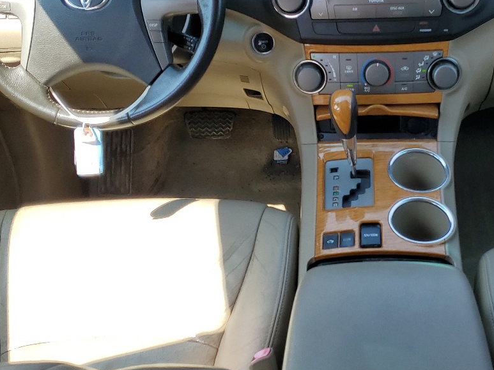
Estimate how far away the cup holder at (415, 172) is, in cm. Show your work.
Endpoints: (388, 169), (449, 170)
Physical span ≈ 9.3 cm
Apparent span = √((449 - 388)² + (170 - 169)²) = 61 px
Focal length ≈ 770 px
Distance = focal length · physical span / apparent span = 770 · 9.3 / 61 = 117.4 cm
